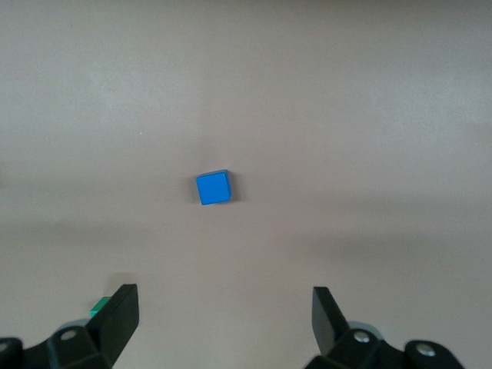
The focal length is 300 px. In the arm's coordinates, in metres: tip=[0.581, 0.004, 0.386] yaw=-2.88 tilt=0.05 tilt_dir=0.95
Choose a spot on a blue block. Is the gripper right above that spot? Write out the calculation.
Blue block: at (214, 186)
Going straight down, the gripper lands at: (247, 187)
Error right in the image ≈ -0.055 m
Error up in the image ≈ 0.010 m
Image right, in the arm's axes = (cos(yaw), sin(yaw)) = (cos(-2.88), sin(-2.88)) = (-0.966, -0.259)
Image up, in the arm's axes = (-sin(yaw), cos(yaw)) = (0.259, -0.966)
Move = error right × image right + error up × image up = -0.055 × (-0.966, -0.259) + 0.010 × (0.259, -0.966) = (0.056, 0.005) m
New position = tip + move = (0.581, 0.004) + (0.056, 0.005) = (0.637, 0.009) m
Length of the move = √(0.056² + 0.005²) = 0.056 m
Lined up (within 0.02 m)? 0.056 ≥ 0.02, so no
